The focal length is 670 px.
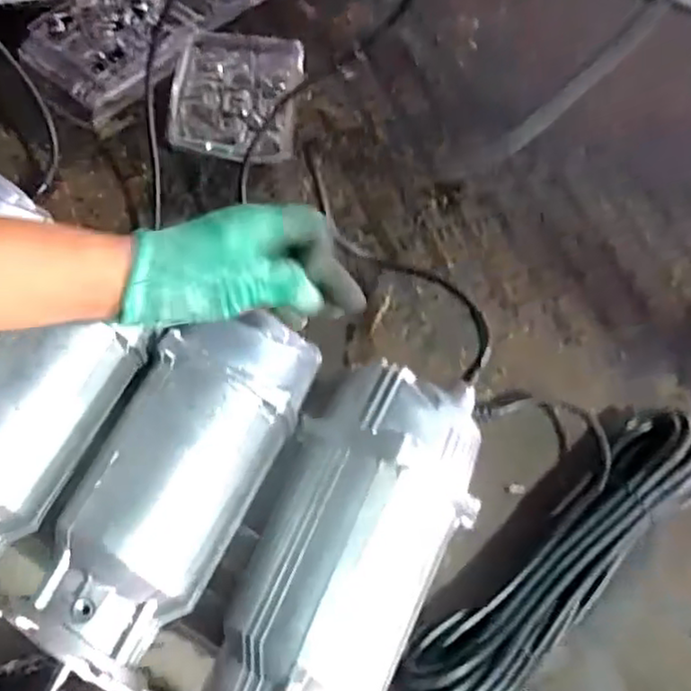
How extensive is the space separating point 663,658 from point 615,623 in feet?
0.14

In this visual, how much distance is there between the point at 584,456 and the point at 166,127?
54.2 cm

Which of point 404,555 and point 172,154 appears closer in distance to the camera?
point 404,555

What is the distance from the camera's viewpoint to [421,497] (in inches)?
20.77

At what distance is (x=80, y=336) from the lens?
50.1 cm

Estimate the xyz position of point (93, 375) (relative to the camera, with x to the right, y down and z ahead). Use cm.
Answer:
(-20.4, 2.2, 50.3)

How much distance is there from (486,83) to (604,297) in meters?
0.37

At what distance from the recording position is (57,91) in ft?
2.37

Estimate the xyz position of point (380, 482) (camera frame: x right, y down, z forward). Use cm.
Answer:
(1.5, 9.4, 49.6)

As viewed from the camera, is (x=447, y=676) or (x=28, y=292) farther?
(x=447, y=676)

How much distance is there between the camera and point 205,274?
0.38 meters

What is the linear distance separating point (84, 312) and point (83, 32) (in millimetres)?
510

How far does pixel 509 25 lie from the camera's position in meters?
0.97

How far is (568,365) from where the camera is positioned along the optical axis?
0.79 meters

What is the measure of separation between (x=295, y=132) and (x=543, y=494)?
46.4 centimetres

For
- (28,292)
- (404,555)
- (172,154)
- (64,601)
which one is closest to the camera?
(28,292)

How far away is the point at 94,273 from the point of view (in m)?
0.36

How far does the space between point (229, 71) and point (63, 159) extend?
0.23m

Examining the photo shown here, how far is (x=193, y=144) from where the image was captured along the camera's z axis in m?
0.72

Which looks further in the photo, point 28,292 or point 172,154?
point 172,154

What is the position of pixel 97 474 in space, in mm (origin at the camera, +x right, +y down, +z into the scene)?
(-190, 95, 478)

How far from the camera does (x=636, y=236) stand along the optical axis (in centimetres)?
82.7

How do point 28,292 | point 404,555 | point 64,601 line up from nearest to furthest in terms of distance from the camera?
point 28,292, point 64,601, point 404,555
